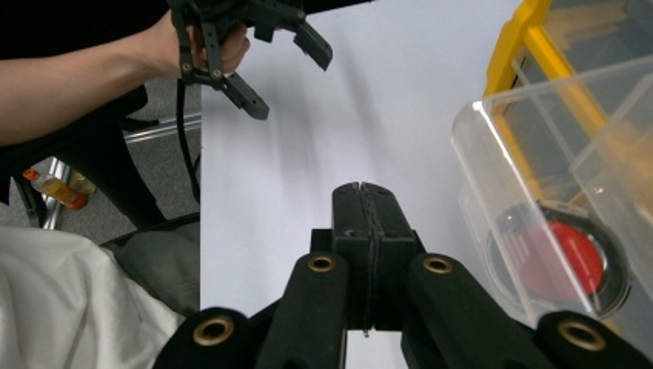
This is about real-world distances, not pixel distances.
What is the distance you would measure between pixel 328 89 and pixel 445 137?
0.499 feet

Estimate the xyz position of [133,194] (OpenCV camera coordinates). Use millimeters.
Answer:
(-304, 16, 526)

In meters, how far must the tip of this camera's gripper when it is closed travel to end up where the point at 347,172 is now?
0.242

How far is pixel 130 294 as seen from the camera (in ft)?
1.209

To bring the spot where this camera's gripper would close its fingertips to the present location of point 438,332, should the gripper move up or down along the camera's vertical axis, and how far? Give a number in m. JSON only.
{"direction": "down", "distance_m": 0.020}

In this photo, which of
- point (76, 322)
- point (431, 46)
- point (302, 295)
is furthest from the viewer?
point (431, 46)

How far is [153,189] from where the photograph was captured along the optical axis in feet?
3.568

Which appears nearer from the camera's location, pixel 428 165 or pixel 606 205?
pixel 606 205

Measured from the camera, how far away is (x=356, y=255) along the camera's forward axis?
0.081 meters

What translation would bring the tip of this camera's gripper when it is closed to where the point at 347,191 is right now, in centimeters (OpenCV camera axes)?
(-0.1, -0.4, 0.9)

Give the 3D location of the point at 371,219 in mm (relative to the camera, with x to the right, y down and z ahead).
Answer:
(12, 9, 91)

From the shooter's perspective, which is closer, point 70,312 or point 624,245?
point 624,245

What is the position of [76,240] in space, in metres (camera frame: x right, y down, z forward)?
(-0.292, 0.066, 0.389)

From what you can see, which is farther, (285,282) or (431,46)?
(431,46)

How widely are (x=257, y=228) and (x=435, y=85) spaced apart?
265mm

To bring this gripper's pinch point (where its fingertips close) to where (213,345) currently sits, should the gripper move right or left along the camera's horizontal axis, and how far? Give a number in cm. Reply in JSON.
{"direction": "left", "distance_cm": 2.7}

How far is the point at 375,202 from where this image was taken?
4.12 inches

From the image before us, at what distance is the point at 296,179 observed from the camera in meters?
0.356

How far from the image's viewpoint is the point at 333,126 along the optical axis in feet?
1.264

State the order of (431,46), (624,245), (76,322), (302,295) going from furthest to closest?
(431,46)
(76,322)
(624,245)
(302,295)

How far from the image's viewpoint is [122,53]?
330 mm

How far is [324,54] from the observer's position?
11.42 inches

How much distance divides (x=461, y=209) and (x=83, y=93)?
1.327 ft

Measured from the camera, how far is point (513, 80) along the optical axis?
0.944ft

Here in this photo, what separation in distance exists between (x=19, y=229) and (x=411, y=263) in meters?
0.484

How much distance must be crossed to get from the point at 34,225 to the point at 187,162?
805 millimetres

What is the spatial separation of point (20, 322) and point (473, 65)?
0.556 m
